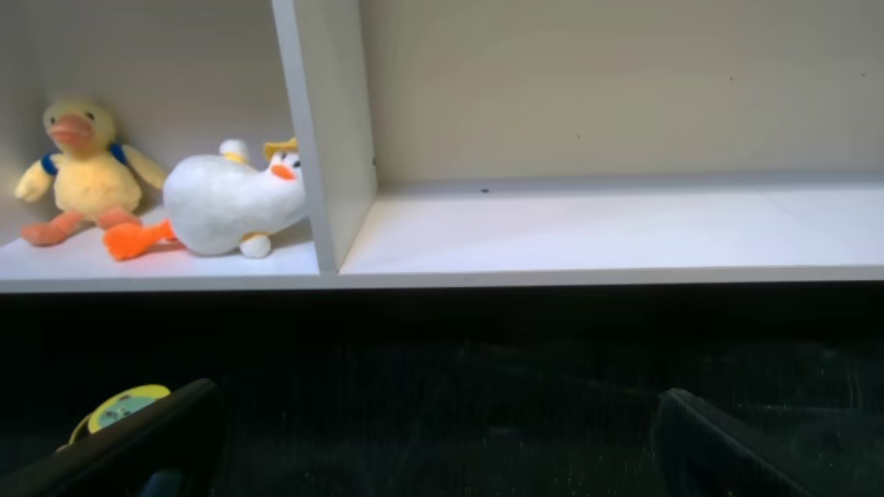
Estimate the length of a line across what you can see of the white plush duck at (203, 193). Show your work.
Real size ≈ 7.5 cm
Endpoints: (203, 155), (205, 255)
Size in the image = √((205 − 203)² + (255 − 155)²) = 100 px
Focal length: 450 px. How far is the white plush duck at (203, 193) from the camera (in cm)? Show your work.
Depth = focal length × real size / size in the image = 450 × 7.5 / 100 = 33.8 cm
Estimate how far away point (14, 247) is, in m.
0.365
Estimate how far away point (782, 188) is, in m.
0.435
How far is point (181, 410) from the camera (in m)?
0.082
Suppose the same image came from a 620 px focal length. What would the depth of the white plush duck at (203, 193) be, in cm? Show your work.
Depth = focal length × real size / size in the image = 620 × 7.5 / 100 = 46.5 cm
